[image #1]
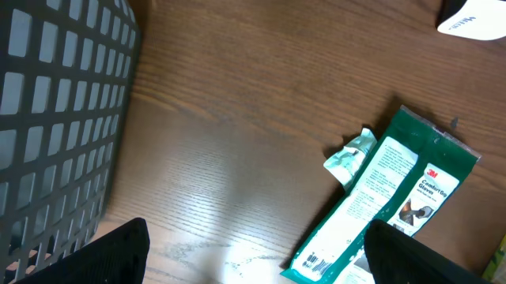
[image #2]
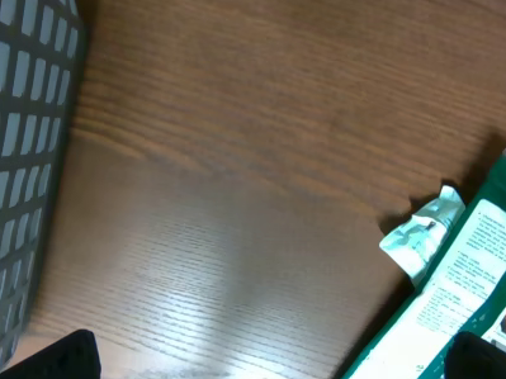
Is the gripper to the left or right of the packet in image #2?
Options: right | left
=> left
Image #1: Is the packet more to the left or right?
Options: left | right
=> right
